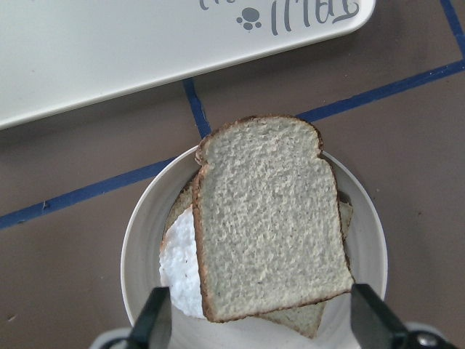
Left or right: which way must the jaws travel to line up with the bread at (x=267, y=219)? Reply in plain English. The bread at (x=267, y=219) lies to the gripper's right.
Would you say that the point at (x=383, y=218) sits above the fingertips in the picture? Yes.
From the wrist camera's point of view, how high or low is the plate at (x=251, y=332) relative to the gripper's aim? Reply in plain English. Aligning the fingers with the plate at (x=251, y=332), as seen in the wrist camera, takes a vertical move of 80 millimetres down.
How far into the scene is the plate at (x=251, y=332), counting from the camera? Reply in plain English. Seen from the camera, the plate at (x=251, y=332) lies at a depth of 269 millimetres.
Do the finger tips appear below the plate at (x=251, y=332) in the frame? No.
